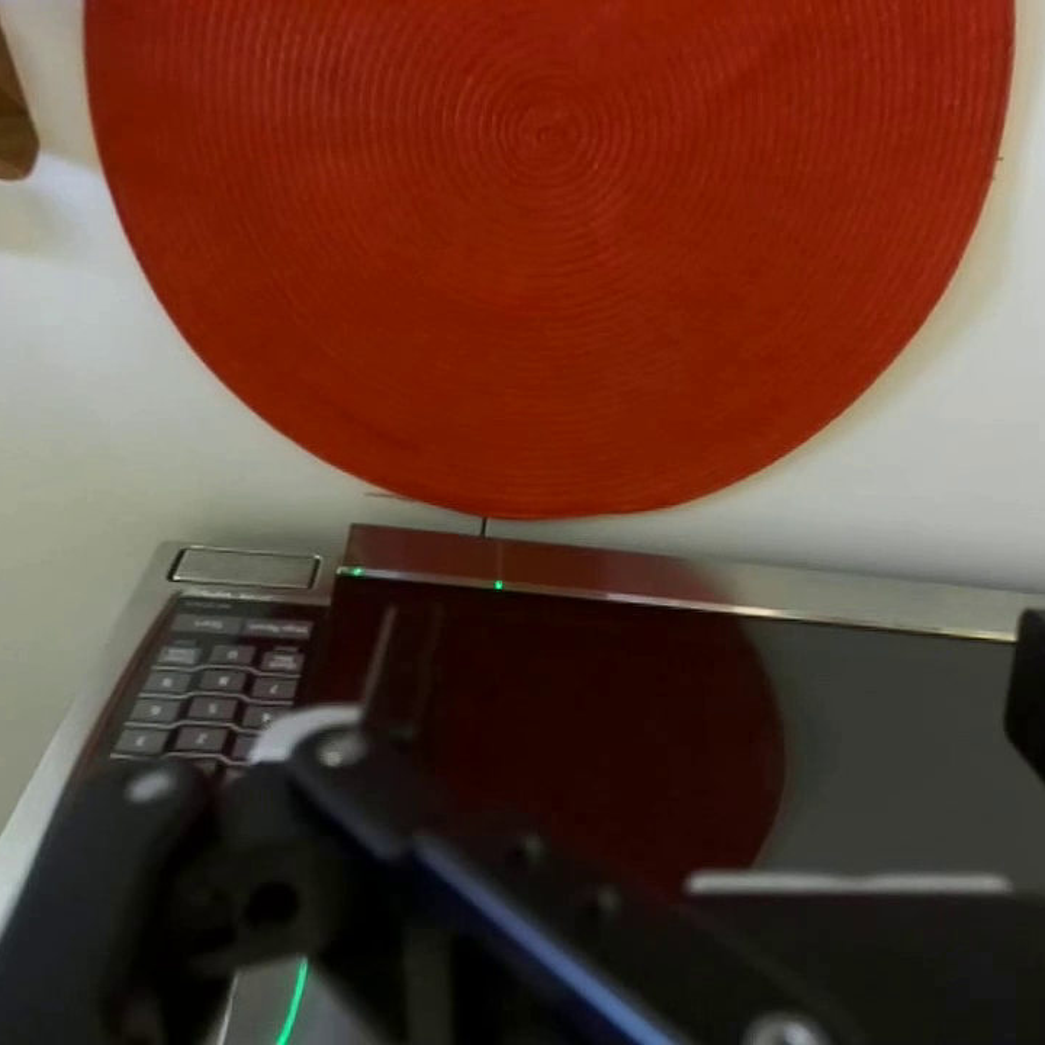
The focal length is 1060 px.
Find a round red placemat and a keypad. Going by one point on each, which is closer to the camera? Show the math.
Round red placemat: pixel (550, 234), depth ≈ 46.5 cm
Keypad: pixel (215, 687), depth ≈ 41.6 cm
Compare the depths: 41.6 < 46.5
Closer: keypad
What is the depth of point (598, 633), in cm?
47.1
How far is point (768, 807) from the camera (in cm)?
40.2
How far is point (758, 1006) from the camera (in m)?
0.072
